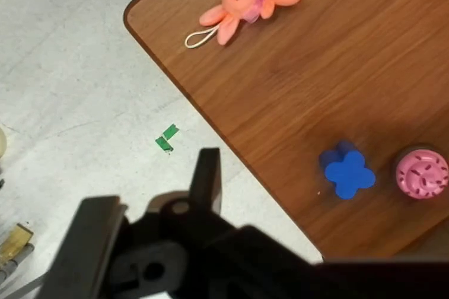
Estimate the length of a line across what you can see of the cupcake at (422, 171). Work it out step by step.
Physical size: about 4.2 cm
Edge pixels: (422, 148), (422, 199)
Apparent size = 199 - 148 = 51 px
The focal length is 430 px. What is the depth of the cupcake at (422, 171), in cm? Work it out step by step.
Distance = focal length * physical size / apparent size = 430 * 4.2 / 51 = 35.4 cm
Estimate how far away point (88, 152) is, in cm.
115.9
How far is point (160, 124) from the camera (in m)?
1.14
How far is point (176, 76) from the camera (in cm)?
39.4
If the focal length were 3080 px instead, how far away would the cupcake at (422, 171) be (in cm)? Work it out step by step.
Distance = focal length * physical size / apparent size = 3080 * 4.2 / 51 = 253.6 cm
